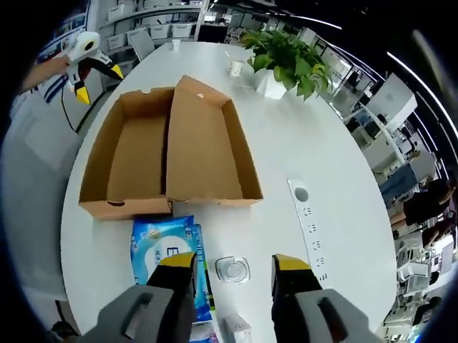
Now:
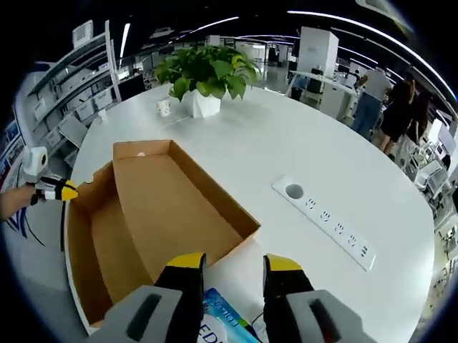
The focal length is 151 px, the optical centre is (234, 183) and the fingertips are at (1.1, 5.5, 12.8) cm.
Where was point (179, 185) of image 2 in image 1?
[218, 134]
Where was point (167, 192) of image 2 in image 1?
[207, 134]
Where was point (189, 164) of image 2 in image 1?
[234, 124]
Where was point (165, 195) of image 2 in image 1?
[205, 135]
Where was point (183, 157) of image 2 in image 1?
[233, 117]
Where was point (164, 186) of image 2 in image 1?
[207, 128]
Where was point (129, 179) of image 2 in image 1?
[183, 107]
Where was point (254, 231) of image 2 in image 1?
[255, 199]
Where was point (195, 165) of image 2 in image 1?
[240, 127]
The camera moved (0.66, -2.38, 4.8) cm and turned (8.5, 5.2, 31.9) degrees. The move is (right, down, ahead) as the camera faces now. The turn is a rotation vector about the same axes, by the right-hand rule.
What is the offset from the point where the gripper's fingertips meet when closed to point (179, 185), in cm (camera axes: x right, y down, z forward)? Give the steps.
In image 1: (218, 134)
Lens distortion: too large to triangulate
Depth ≈ 28.0 cm
Right of the camera ≈ -10.6 cm
Down from the camera ≈ 0.3 cm
Offset = (right, down, depth) - fingertips = (-10.6, 0.3, 28.0) - (1.1, 5.5, 12.8) = (-11.7, -5.2, 15.2) cm
Would the fingertips close on that exact spot? no
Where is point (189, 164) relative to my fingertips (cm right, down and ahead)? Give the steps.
In image 1: (234, 124)
Lens distortion: small
Without the rotation = (234, 124) rotated by (-8.5, -5.2, -31.9) degrees = (197, 159)
Parallax in x = 197 - 189 = 8 px, too small to triangulate
Depth ≈ 30.5 cm
Right of the camera ≈ -9.4 cm
Down from the camera ≈ -4.0 cm
Offset = (right, down, depth) - fingertips = (-9.4, -4.0, 30.5) - (1.1, 5.5, 12.8) = (-10.5, -9.5, 17.7) cm
Would the fingertips close on that exact spot? no
